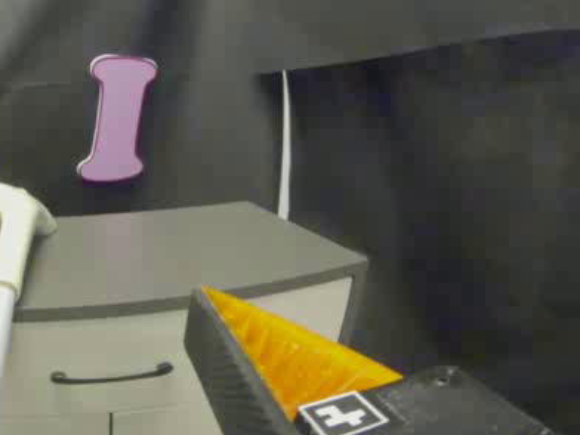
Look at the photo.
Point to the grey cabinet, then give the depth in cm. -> (148, 261), 50 centimetres
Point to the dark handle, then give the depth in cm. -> (111, 375), 41 centimetres
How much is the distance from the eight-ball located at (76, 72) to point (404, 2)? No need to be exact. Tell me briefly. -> I'd need a view that shows the eight-ball, and this one doesn't.
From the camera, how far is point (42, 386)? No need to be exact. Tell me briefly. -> Maybe 38 centimetres.
